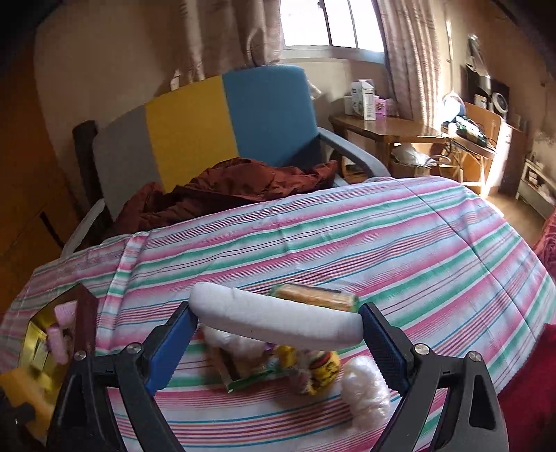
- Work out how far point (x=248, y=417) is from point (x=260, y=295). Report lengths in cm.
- about 16.1 cm
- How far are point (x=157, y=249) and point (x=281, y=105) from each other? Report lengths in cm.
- about 77.8 cm
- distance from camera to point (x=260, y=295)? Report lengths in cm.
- about 10.9 cm
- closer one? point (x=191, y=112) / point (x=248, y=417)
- point (x=248, y=417)
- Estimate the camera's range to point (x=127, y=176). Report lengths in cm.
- about 81.1 cm
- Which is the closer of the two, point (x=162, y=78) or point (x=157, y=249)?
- point (x=157, y=249)
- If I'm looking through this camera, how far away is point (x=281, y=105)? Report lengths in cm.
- about 79.2 cm
